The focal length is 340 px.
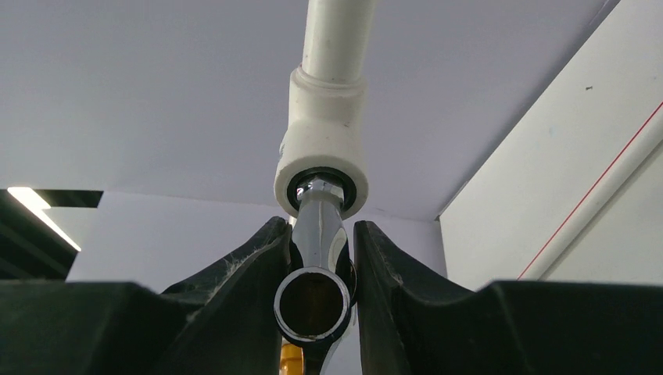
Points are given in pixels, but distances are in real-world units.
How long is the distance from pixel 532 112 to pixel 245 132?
0.541 meters

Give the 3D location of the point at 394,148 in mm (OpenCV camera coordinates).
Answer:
(142, -81, 730)

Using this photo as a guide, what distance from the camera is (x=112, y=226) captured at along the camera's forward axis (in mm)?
849

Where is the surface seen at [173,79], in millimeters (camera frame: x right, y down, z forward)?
(-269, -185, 581)

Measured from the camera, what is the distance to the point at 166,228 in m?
0.864

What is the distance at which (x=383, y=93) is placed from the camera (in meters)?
0.602

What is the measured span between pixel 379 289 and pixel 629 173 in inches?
18.41

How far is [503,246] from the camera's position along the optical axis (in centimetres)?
62.9

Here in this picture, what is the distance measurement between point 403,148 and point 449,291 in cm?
67.8

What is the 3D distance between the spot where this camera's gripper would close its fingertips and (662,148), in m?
0.434

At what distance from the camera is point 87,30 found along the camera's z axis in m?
0.509

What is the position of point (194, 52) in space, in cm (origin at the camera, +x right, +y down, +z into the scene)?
(-21.7, -21.5, 53.9)

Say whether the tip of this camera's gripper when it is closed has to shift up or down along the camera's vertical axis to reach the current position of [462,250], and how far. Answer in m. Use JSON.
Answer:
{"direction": "down", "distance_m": 0.133}

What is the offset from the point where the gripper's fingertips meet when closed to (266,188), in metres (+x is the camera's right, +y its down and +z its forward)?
(-0.156, -0.012, 0.712)

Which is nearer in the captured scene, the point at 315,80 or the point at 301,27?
the point at 315,80

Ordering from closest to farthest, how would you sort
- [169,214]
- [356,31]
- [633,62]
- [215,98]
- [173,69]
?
[356,31]
[633,62]
[173,69]
[215,98]
[169,214]

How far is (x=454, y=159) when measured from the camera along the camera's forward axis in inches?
29.55

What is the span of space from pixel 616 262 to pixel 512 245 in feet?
0.673

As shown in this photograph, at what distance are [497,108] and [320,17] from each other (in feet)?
1.940

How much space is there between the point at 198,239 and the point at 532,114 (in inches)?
31.15

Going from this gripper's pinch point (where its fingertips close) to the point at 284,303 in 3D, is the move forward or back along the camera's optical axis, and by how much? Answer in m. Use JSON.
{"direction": "back", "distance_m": 0.057}

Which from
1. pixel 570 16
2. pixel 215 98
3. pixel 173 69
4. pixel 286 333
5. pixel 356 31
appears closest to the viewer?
pixel 286 333

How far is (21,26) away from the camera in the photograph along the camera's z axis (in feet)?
1.656

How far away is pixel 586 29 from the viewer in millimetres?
484

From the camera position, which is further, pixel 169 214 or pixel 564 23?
pixel 169 214

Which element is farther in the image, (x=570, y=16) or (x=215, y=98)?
(x=215, y=98)

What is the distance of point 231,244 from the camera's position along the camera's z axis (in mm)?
866
